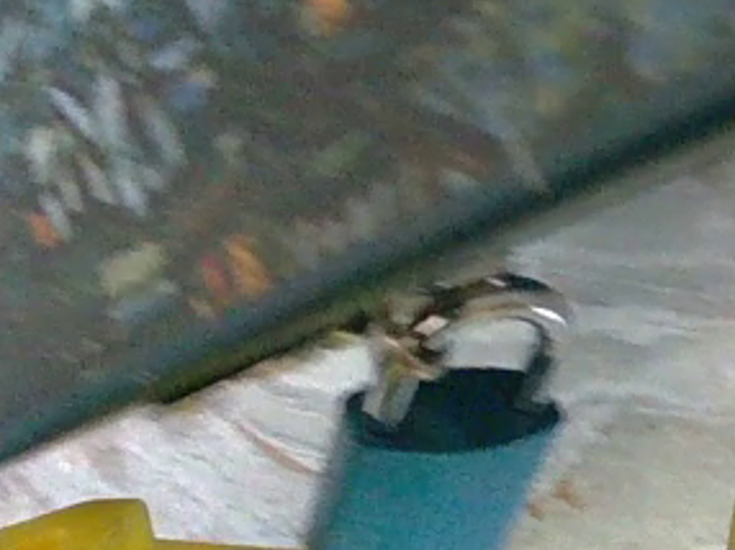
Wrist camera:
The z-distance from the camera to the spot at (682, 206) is 4.8 in.
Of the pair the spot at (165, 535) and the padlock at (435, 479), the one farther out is the spot at (165, 535).
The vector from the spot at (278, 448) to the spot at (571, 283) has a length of 3.0 in.
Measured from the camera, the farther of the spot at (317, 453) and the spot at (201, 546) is the spot at (317, 453).
